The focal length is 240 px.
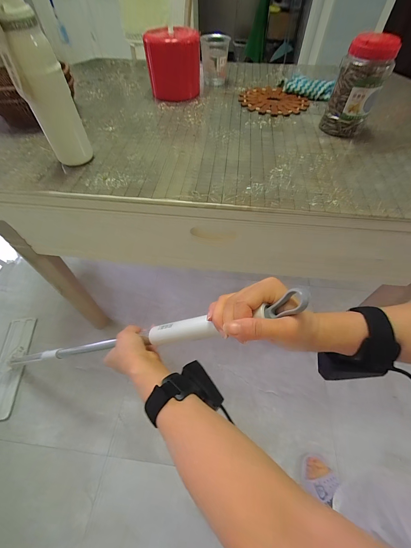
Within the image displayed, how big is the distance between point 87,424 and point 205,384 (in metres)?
0.848

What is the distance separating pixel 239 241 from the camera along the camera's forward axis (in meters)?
0.511

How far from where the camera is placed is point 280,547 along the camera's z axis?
162 millimetres

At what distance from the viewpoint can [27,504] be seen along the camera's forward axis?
30.54 inches

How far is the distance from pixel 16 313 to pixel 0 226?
84.7 centimetres

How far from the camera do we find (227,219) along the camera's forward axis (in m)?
0.458

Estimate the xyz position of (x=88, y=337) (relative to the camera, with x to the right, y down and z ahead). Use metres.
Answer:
(-0.536, 0.291, 1.098)

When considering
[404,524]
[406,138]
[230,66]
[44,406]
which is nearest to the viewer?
[404,524]

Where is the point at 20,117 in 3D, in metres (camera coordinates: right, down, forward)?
(-0.451, -0.383, 0.584)

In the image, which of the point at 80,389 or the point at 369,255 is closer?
the point at 369,255

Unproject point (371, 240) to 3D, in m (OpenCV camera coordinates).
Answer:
(0.323, -0.065, 0.467)

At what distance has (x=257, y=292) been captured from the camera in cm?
22.7

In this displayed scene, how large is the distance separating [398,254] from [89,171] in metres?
0.665

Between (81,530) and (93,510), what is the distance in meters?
0.050

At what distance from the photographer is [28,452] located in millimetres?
864

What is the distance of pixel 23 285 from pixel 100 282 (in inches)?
15.12

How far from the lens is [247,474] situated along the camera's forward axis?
206 mm

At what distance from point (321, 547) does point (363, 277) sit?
1.791ft

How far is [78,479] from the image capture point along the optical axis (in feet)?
2.683

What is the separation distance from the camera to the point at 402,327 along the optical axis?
9.14 inches

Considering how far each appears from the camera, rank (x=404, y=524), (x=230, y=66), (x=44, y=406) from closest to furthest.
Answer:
(x=404, y=524)
(x=230, y=66)
(x=44, y=406)

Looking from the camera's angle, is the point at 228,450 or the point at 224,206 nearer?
the point at 228,450

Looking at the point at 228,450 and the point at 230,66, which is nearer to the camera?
the point at 228,450
